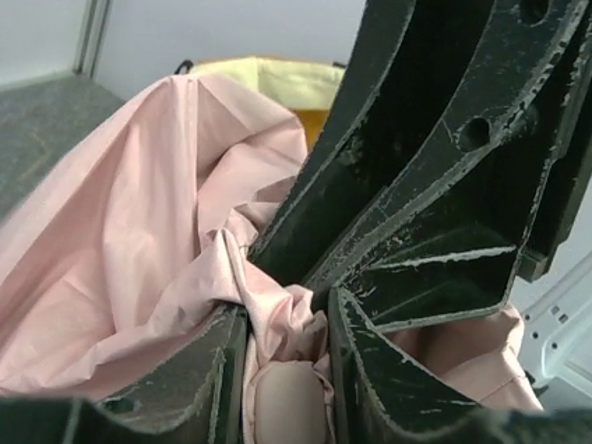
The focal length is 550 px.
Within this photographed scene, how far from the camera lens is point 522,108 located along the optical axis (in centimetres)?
13.1

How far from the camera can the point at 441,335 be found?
0.18 m

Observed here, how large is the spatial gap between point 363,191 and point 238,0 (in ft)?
2.40

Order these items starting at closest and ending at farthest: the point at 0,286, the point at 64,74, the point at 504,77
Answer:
the point at 504,77
the point at 0,286
the point at 64,74

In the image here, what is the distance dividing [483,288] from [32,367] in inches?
5.90

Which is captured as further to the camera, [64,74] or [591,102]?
[64,74]

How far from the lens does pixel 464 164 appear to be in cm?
13.7

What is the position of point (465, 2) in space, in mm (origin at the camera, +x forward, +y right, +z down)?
(158, 49, -64)

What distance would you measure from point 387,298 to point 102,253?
4.48 inches

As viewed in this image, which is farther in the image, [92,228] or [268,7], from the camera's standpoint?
[268,7]

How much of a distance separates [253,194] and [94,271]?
0.07 meters

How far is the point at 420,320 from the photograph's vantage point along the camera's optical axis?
0.525 feet

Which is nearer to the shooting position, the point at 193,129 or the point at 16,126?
the point at 193,129

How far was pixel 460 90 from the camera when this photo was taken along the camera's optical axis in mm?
141

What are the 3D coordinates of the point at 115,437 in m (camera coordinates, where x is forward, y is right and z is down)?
(0.041, -0.014, 0.016)

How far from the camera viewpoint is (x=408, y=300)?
0.16 meters

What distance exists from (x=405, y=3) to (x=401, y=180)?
0.178 feet

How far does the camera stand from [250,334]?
130 mm

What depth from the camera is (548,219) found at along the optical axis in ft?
0.53

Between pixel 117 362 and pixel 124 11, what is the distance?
0.87 m

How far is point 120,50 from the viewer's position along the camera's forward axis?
36.92 inches

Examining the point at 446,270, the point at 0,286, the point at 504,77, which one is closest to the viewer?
the point at 504,77

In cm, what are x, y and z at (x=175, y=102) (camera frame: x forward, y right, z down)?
(21.9, -4.8, -4.8)
